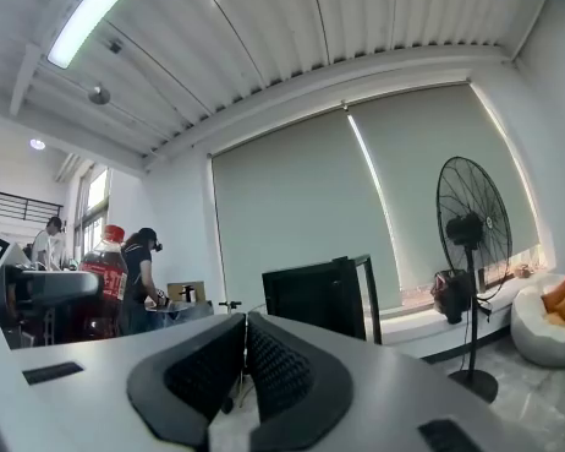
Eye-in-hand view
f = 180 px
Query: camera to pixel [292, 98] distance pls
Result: 71.8 inches
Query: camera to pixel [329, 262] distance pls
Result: 33.0 inches
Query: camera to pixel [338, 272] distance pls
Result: 32.5 inches
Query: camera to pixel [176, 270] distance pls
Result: 77.0 inches
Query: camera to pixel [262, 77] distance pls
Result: 65.3 inches
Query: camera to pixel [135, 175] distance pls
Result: 92.1 inches
